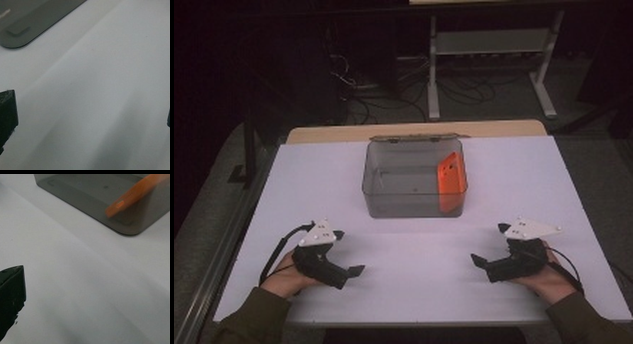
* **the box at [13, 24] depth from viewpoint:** 188 mm.
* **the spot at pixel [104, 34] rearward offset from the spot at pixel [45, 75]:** 38 mm.
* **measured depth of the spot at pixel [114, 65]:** 167 mm.
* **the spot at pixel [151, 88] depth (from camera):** 154 mm.
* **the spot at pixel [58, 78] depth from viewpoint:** 152 mm.
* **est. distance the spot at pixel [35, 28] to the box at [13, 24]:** 28 mm.
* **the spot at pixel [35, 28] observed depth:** 186 mm.
